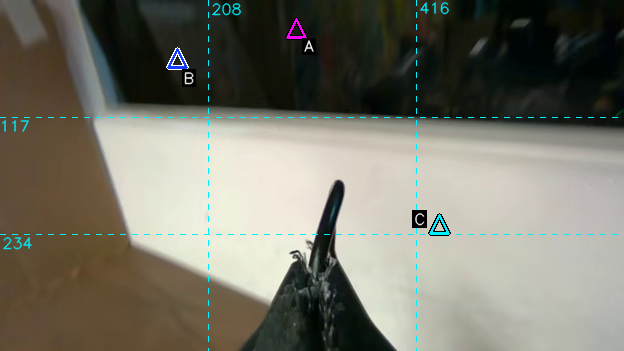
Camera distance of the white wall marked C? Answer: 39.0 cm
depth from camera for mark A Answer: 61.0 cm
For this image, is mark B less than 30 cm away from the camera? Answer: no
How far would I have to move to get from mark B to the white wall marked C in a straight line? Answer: 56.1 cm
